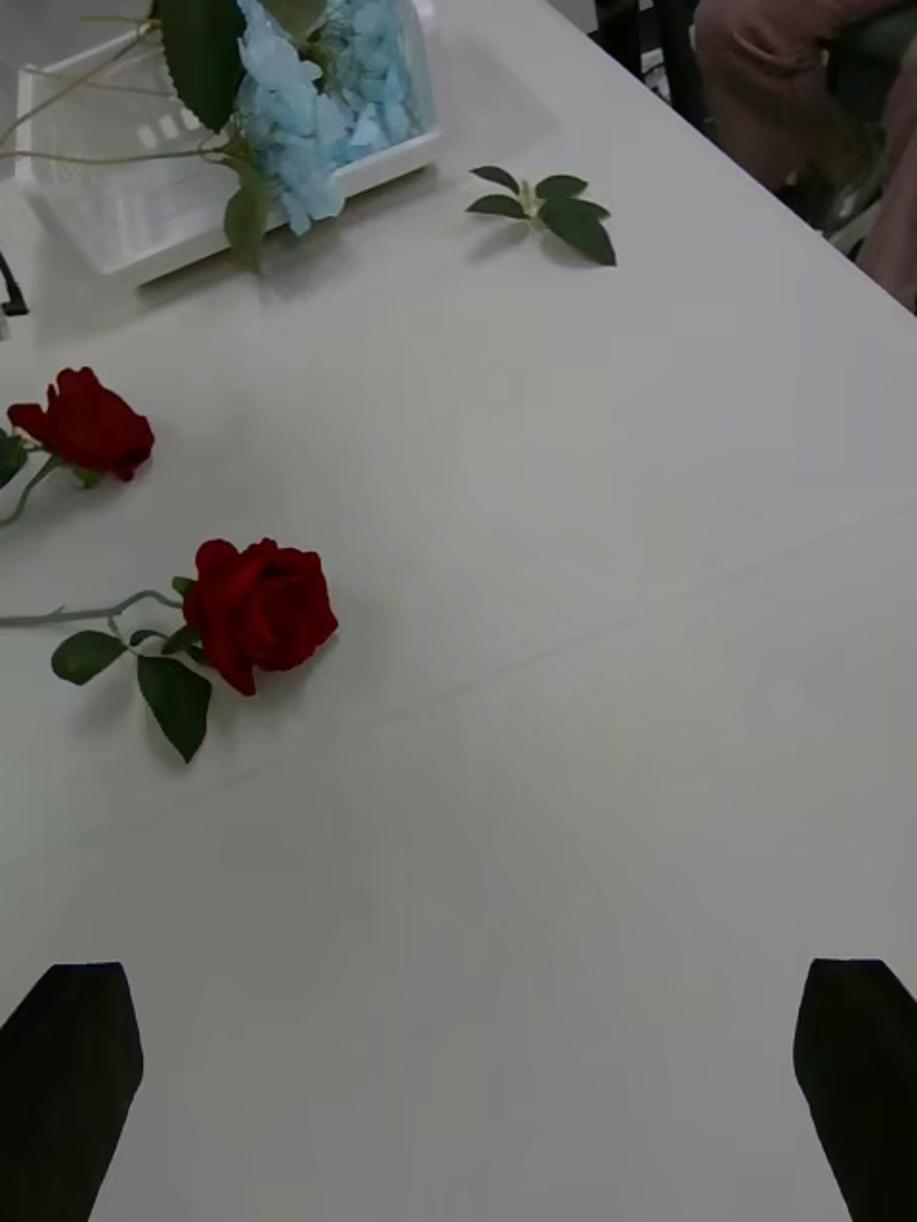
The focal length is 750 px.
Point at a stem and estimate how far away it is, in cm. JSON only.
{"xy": [119, 608], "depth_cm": 49.9}
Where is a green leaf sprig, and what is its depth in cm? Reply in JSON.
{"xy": [558, 205], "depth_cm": 60.7}
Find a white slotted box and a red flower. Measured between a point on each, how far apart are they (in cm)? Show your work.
White slotted box: at (138, 222), depth ≈ 75.2 cm
Red flower: at (266, 604), depth ≈ 40.0 cm
Difference across the image ≈ 44.7 cm
Depth difference = 75.2 − 40.0 = 35.2 cm
Distance = √(difference across the image² + depth difference²) = √(44.7² + 35.2²) = 56.9 cm
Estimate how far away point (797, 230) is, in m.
0.54
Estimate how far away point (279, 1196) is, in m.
0.31
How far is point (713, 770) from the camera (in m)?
0.36
